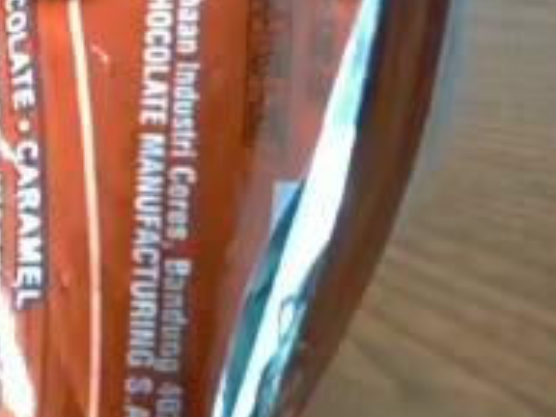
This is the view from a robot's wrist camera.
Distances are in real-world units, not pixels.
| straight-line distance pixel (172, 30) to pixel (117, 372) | 2.4 cm |
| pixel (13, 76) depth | 6.2 cm |
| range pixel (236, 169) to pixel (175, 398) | 1.6 cm |
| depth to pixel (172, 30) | 6.1 cm |
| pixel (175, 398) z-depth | 6.6 cm |
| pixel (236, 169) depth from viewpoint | 6.4 cm |
